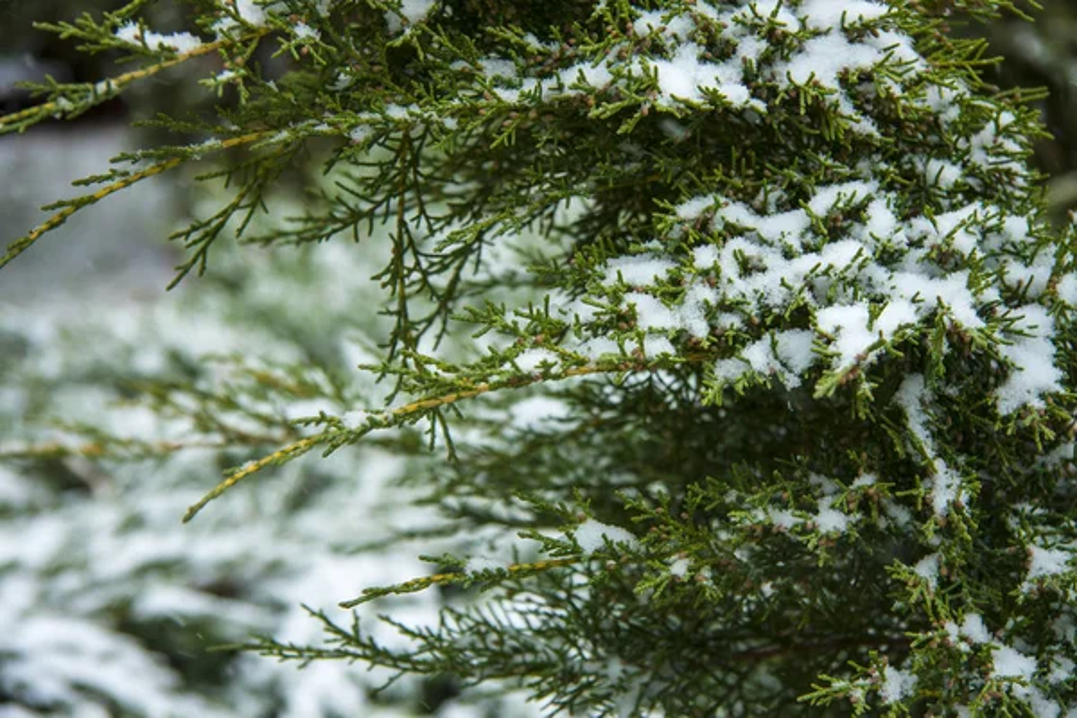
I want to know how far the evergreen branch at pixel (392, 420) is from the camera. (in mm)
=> Somewhere near 565 mm.
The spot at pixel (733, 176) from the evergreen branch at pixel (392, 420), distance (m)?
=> Best guess: 0.19 m.
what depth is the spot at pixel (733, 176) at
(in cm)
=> Looks like 61 cm.
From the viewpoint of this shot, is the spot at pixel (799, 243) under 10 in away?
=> no
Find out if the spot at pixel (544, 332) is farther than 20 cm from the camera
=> yes
